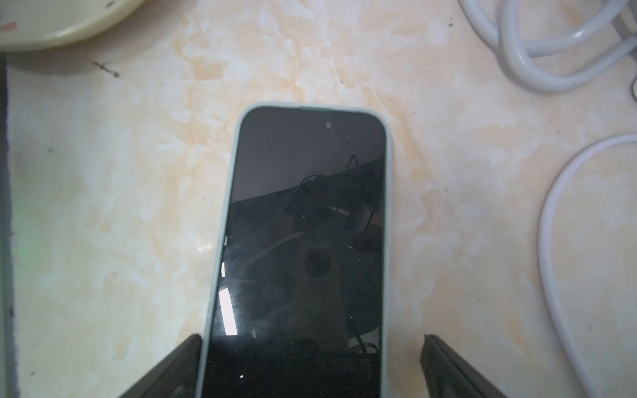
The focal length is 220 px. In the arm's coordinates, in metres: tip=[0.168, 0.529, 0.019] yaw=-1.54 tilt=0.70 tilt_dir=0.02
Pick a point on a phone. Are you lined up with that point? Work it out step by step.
Phone: at (295, 336)
Spot straight below the gripper: (316, 338)
Gap right in the picture ≈ -0.009 m
Gap up in the picture ≈ 0.002 m
Picture right, in the arm's axes = (cos(yaw), sin(yaw)) = (cos(-1.54), sin(-1.54)) = (0.031, -1.000)
Picture up, in the arm's axes = (-sin(yaw), cos(yaw)) = (1.000, 0.031)
Move = gap right * picture right + gap up * picture up = -0.009 * (0.031, -1.000) + 0.002 * (1.000, 0.031) = (0.002, 0.009) m
Target = tip + move = (0.168, 0.529) + (0.002, 0.009) = (0.170, 0.538) m
Length of the move = sqrt(0.002^2 + 0.009^2) = 0.009 m
Lined up (within 0.02 m)? 0.009 < 0.02, so yes
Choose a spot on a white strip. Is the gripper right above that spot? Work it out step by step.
White strip: at (224, 295)
Spot straight below the gripper: (316, 338)
Gap right in the picture ≈ -0.039 m
Gap up in the picture ≈ 0.016 m
Picture right, in the arm's axes = (cos(yaw), sin(yaw)) = (cos(-1.54), sin(-1.54)) = (0.031, -1.000)
Picture up, in the arm's axes = (-sin(yaw), cos(yaw)) = (1.000, 0.031)
Move = gap right * picture right + gap up * picture up = -0.039 * (0.031, -1.000) + 0.016 * (1.000, 0.031) = (0.015, 0.039) m
Target = tip + move = (0.168, 0.529) + (0.015, 0.039) = (0.183, 0.568) m
Length of the move = sqrt(0.015^2 + 0.039^2) = 0.042 m
Lined up (within 0.02 m)? 0.042 >= 0.02, so no
